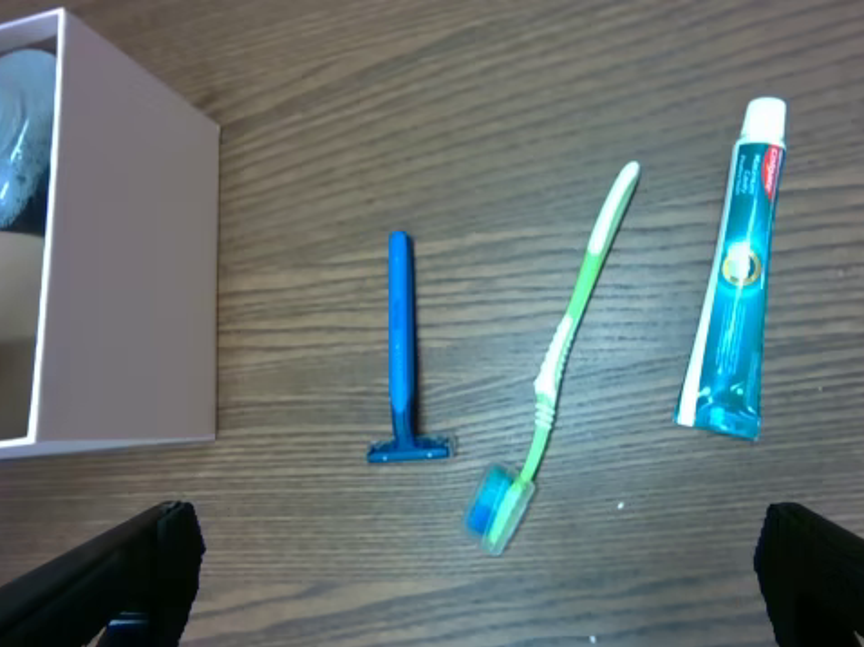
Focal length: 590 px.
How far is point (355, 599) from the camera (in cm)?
27.7
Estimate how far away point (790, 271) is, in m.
0.257
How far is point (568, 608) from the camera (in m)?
0.253
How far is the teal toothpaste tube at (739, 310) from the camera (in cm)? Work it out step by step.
Physical size: about 14.5 cm
Edge pixels: (715, 430), (783, 102)
Apparent size = sqrt((783 - 715)^2 + (430 - 102)^2) = 335 px
Depth = focal length * physical size / apparent size = 590 * 14.5 / 335 = 25.5 cm
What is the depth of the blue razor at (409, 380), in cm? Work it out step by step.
Physical size: about 10.9 cm
Edge pixels: (409, 237), (409, 459)
Apparent size = 459 - 237 = 222 px
Depth = focal length * physical size / apparent size = 590 * 10.9 / 222 = 29.0 cm
